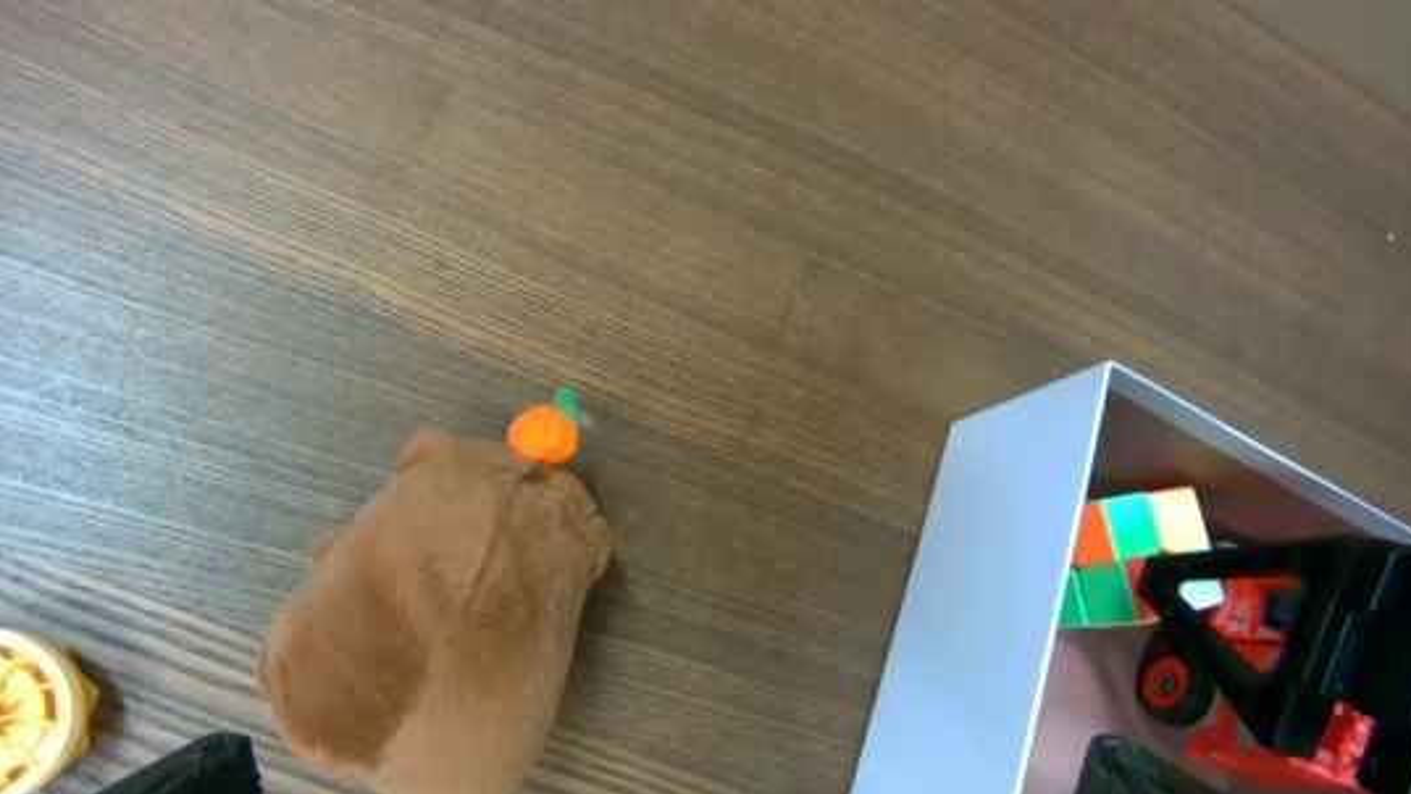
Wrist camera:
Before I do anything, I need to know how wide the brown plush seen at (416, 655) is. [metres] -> 0.077 m
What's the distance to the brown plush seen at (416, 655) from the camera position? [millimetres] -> 218 mm
